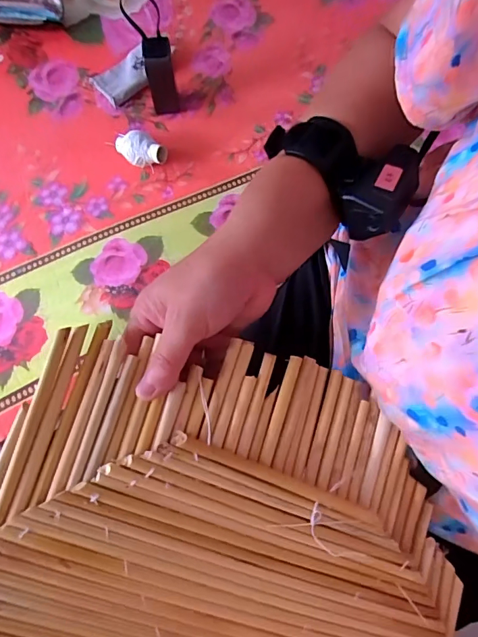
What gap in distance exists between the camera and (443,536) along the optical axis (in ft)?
1.080

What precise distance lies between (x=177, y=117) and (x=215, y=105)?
8.6cm

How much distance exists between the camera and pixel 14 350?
0.713 meters

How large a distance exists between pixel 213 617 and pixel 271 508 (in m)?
0.072

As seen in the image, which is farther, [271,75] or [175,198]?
[271,75]

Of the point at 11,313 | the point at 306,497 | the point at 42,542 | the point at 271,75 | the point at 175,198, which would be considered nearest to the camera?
the point at 42,542

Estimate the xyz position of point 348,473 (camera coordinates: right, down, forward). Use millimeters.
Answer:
(77, 109, 292)

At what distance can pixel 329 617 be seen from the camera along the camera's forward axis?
0.270m

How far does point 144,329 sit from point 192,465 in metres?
0.091

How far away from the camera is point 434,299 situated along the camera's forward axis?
22.2 cm

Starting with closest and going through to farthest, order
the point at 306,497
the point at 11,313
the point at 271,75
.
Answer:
the point at 306,497
the point at 11,313
the point at 271,75

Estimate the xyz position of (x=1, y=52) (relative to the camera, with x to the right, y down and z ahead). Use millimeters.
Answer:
(-482, -538, 920)

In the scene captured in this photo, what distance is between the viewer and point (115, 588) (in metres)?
0.241

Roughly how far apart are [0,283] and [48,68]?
0.453m

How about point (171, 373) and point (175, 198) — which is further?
point (175, 198)

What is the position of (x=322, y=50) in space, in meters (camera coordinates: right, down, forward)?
(0.176, -0.555, 0.926)

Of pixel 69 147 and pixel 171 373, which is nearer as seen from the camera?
pixel 171 373

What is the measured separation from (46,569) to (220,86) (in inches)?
35.85

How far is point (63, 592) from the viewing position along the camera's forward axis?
0.234 meters

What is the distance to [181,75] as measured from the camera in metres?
0.898

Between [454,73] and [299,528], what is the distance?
281mm

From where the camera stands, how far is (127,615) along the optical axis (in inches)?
9.45

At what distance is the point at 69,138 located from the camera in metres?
0.855
